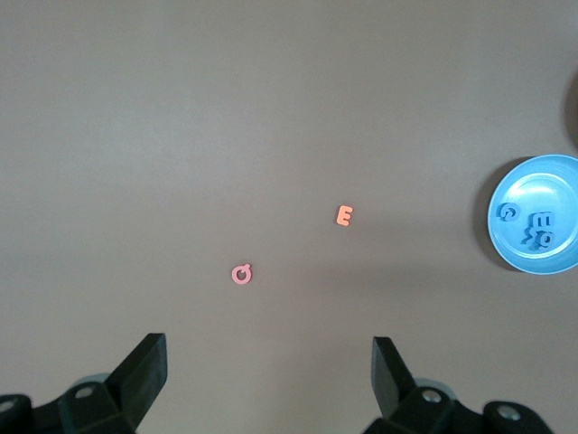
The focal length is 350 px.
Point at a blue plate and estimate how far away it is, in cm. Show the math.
Location: (533, 212)
Endpoints: (532, 158), (532, 272)
Size in pixels = 272 − 158 = 114 px
Real size ≈ 19.0 cm
Distance from the camera = focal length × real size ÷ size in pixels = 350 × 19.0 ÷ 114 = 58.3 cm
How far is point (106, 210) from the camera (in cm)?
59.7
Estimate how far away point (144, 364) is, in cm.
12.8
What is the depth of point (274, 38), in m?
0.564
